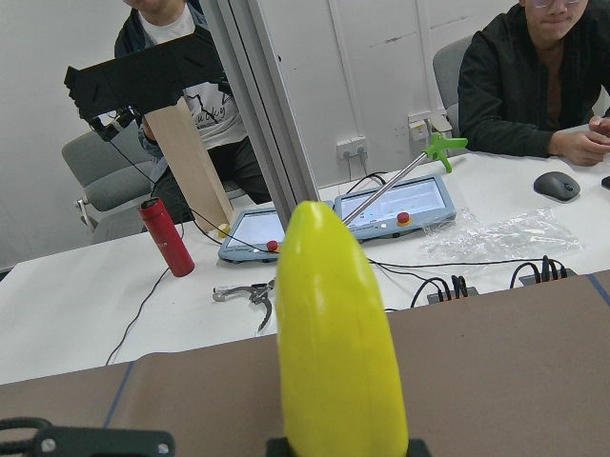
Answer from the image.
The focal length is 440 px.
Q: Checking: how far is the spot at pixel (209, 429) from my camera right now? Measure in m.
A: 0.65m
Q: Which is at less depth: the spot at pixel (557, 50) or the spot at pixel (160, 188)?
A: the spot at pixel (557, 50)
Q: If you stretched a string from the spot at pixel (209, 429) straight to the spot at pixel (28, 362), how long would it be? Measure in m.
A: 0.68m
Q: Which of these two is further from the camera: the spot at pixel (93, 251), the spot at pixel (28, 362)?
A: the spot at pixel (93, 251)
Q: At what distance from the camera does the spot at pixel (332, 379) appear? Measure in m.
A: 0.13m
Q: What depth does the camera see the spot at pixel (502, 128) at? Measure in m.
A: 1.25m
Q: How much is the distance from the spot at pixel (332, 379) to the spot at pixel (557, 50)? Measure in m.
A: 1.48m
